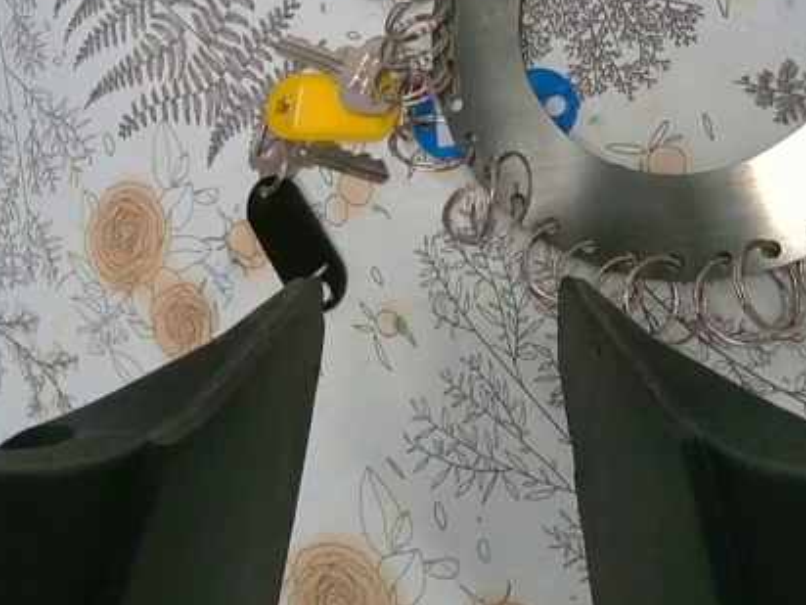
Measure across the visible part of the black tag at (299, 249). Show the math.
Actual span ~ 4.7 cm
Opposite edges: (260, 182), (332, 306)
Apparent span = sqrt((332 - 260)**2 + (306 - 182)**2) = 143 px
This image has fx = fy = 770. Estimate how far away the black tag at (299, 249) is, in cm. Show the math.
Depth = focal length * actual span / apparent span = 770 * 4.7 / 143 = 25.3 cm
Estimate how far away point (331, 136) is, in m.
0.239
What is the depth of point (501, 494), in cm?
21.3
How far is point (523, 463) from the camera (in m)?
0.211
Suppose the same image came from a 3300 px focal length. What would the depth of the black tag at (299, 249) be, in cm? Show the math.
Depth = focal length * actual span / apparent span = 3300 * 4.7 / 143 = 108.5 cm
